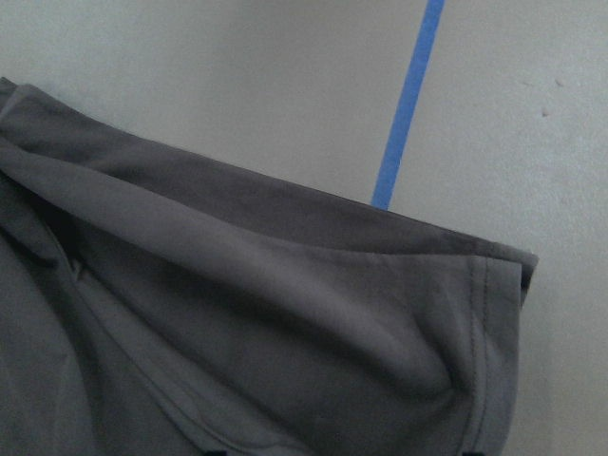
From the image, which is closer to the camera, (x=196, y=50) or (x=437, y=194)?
(x=437, y=194)

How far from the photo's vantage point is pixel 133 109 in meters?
0.28

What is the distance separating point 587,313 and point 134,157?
26.1cm

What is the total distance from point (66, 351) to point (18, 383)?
29mm

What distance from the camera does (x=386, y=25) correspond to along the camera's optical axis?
0.27 m

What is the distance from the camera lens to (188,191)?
0.843 feet

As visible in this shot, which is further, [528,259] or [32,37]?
[32,37]

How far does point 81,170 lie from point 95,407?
0.400 ft

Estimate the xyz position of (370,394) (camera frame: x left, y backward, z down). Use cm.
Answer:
(-3.2, -21.2, 8.1)

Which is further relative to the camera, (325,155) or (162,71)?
(162,71)

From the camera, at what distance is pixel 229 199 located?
0.25m

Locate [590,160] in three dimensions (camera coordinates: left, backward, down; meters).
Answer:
(-0.152, -0.233, -0.035)

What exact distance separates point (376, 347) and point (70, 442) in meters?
0.16

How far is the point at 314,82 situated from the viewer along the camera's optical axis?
270 mm

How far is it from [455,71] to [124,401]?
10.12 inches

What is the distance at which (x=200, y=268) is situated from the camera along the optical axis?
0.749 ft

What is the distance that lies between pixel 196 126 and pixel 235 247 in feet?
0.29

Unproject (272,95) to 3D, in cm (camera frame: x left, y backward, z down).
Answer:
(2.0, -27.1, -8.1)

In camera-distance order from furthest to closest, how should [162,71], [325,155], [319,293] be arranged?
[162,71], [325,155], [319,293]

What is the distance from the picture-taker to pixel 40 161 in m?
0.23

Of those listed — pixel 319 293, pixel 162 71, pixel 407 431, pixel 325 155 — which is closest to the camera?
pixel 407 431

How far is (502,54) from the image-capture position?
258 millimetres

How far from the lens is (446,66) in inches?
10.26
